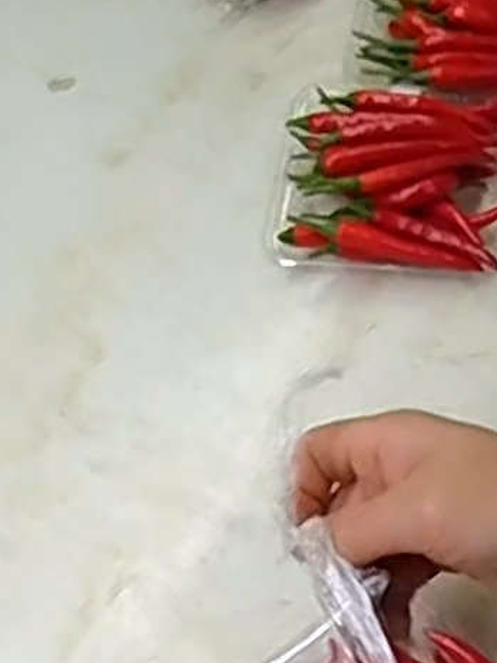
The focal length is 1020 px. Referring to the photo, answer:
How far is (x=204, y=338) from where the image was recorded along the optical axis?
1.654 feet

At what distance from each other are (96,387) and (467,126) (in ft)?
0.747

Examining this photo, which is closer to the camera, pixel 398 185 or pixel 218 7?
pixel 398 185

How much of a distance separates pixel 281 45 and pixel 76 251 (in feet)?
0.612

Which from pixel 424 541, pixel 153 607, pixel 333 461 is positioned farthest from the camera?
pixel 153 607

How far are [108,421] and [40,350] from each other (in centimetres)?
5.7

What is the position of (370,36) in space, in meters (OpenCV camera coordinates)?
(0.070, -0.166, 0.597)

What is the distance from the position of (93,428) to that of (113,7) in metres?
0.299

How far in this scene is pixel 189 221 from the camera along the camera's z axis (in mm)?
553

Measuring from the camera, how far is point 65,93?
626 mm

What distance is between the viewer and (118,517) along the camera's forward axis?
17.90 inches

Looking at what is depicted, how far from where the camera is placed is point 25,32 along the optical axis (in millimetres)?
657

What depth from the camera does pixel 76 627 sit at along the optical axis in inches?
16.81

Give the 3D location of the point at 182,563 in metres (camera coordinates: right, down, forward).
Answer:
(-0.029, 0.101, 0.439)

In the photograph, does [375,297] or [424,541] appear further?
[375,297]

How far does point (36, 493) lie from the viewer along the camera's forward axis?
1.527 ft

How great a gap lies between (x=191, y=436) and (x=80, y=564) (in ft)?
0.253

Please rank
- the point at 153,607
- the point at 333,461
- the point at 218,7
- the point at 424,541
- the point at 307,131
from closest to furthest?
the point at 424,541 < the point at 333,461 < the point at 153,607 < the point at 307,131 < the point at 218,7

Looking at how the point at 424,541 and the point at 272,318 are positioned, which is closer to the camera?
the point at 424,541

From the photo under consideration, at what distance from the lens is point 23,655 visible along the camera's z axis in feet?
1.383

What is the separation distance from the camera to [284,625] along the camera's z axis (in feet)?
1.355

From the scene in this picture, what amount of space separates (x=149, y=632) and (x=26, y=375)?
148 millimetres

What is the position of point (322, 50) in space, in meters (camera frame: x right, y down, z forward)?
(0.044, -0.163, 0.617)
